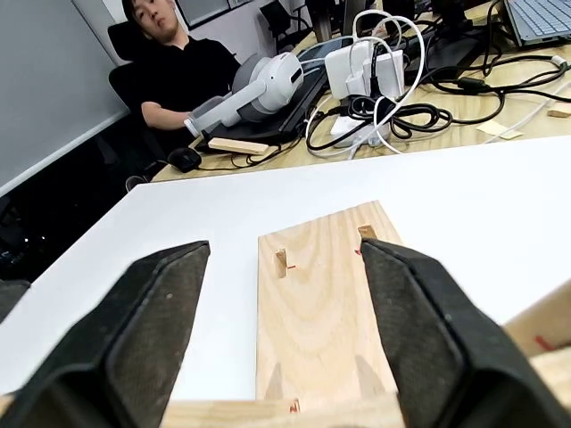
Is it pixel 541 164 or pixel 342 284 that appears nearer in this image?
pixel 342 284

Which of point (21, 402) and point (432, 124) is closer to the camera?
point (21, 402)

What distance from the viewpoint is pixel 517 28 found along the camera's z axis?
48.1 centimetres

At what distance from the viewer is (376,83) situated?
43.4 centimetres

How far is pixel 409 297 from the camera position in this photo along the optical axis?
6.7 cm

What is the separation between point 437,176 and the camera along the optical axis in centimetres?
30.8

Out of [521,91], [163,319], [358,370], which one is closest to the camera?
[163,319]

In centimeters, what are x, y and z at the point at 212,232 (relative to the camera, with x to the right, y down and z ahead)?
(-10.5, 0.4, 38.8)

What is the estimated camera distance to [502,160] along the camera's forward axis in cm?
28.9

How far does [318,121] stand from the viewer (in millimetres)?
530

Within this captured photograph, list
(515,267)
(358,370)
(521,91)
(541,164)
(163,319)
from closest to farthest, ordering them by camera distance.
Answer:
(163,319)
(358,370)
(515,267)
(541,164)
(521,91)

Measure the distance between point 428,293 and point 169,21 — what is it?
151.1cm

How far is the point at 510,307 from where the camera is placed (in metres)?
0.189

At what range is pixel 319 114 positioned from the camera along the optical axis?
0.551m

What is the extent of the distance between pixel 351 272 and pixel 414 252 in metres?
0.148

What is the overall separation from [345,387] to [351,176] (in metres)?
0.266

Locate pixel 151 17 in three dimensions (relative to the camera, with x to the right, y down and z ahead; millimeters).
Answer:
(-556, -878, 1113)

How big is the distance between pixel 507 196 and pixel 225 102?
0.530 m

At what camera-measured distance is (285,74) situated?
1.774 ft

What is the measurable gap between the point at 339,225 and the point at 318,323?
0.103 metres

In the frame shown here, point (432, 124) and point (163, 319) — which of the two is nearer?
point (163, 319)

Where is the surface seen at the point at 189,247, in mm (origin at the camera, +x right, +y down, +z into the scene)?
(-31, 6, 88)

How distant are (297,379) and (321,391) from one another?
0.018 metres
